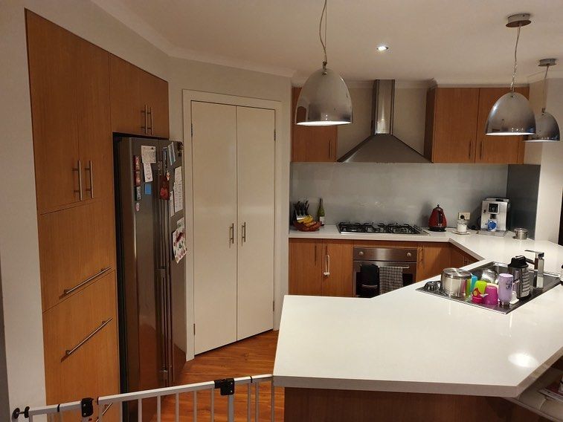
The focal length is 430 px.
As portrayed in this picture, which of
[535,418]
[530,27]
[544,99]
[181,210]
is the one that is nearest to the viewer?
[535,418]

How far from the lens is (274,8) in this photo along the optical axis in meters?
2.20

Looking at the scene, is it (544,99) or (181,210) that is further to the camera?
(544,99)

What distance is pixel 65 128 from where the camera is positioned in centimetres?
176

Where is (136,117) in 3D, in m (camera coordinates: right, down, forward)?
(-0.85, -0.55, 2.53)

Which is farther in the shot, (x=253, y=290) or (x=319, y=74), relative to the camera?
(x=253, y=290)

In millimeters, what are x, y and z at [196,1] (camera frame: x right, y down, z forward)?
(-418, -1037, 2127)

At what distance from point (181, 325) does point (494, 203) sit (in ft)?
10.5

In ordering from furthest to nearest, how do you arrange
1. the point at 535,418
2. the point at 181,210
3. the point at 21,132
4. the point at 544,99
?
the point at 544,99 > the point at 181,210 > the point at 535,418 > the point at 21,132

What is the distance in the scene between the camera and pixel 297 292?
13.9 ft

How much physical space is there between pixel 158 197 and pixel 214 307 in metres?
1.36

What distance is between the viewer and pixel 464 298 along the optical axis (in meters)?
2.32

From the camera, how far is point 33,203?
1.54 m

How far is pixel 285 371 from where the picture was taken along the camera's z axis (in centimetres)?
156

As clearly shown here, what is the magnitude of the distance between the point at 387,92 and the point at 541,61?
135 cm

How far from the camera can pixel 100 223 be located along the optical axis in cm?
209

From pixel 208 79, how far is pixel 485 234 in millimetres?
2996

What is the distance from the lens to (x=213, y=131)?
3387 millimetres

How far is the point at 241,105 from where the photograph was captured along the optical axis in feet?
11.5

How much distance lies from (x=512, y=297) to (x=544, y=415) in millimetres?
633

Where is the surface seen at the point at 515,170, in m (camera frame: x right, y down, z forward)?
(2.35, -0.41, 4.33)

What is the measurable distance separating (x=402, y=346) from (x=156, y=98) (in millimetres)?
2171

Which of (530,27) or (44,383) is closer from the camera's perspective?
(44,383)
